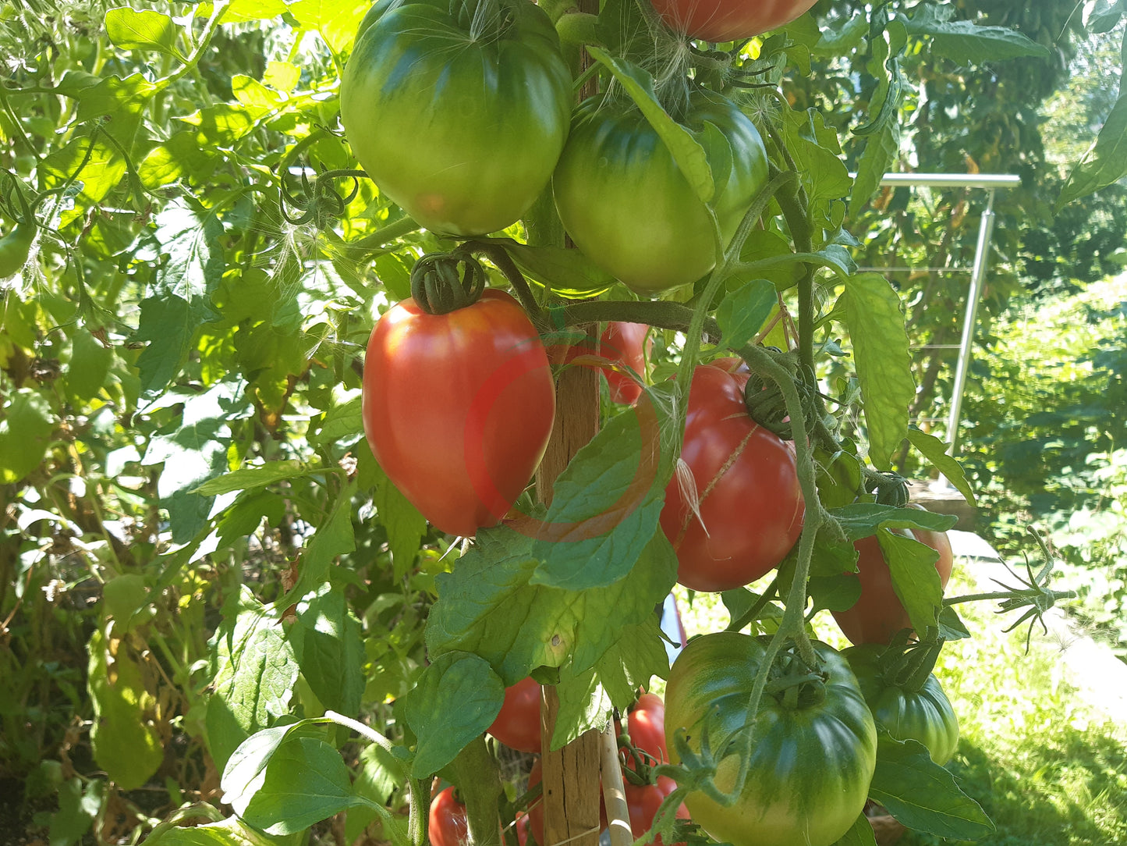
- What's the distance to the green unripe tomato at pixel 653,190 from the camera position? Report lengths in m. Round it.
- 0.56 metres
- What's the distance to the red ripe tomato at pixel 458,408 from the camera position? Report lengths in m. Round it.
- 0.59 metres
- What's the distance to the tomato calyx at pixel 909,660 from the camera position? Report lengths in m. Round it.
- 0.74 metres
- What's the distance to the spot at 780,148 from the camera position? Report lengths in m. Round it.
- 0.65 metres
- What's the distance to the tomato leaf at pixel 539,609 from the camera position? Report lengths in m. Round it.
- 0.58 metres
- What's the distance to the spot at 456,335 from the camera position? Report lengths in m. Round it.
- 0.59 metres
